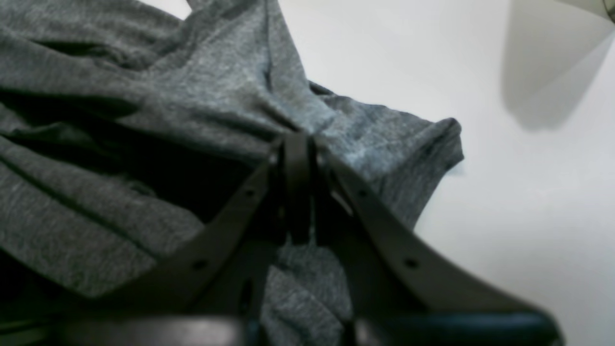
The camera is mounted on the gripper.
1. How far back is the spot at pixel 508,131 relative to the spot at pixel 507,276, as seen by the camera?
The spot at pixel 508,131 sits 31 mm further back.
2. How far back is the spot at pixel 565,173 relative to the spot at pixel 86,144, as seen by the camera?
The spot at pixel 565,173 sits 52 mm further back.
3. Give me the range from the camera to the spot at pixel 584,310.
193 mm.
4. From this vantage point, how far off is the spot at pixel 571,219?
I'd estimate 210 mm.
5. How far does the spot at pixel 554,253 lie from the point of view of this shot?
Roughly 202 mm.
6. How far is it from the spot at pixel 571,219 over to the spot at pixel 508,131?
The distance is about 86 mm.
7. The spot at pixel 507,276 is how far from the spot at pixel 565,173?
Straight line: 108 mm.
